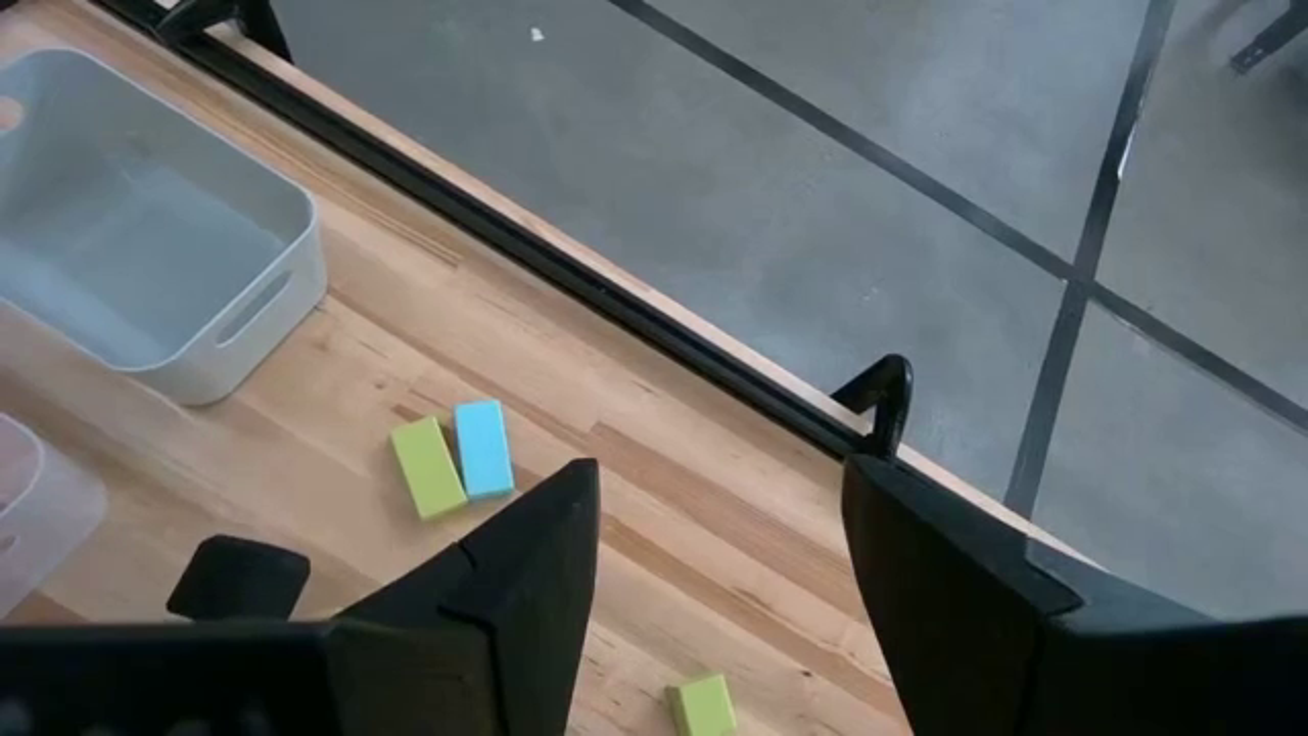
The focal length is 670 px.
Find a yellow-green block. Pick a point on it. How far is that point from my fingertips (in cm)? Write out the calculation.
Where the fingertips would meet: at (731, 483), depth ≈ 10.9 cm
Yellow-green block: at (419, 446), depth ≈ 41.6 cm
Ahead = object depth − fingertip depth = 41.6 − 10.9 = 30.7 cm
Right of the fingertips ≈ -16.6 cm
Down from the fingertips ≈ 3.0 cm
Distance = √(ahead² + right² + down²) = √(30.7² + (-16.6)² + 3.0²) = 35.0 cm
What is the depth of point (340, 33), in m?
1.599
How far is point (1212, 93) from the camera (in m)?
2.385
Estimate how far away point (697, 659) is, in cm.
42.3
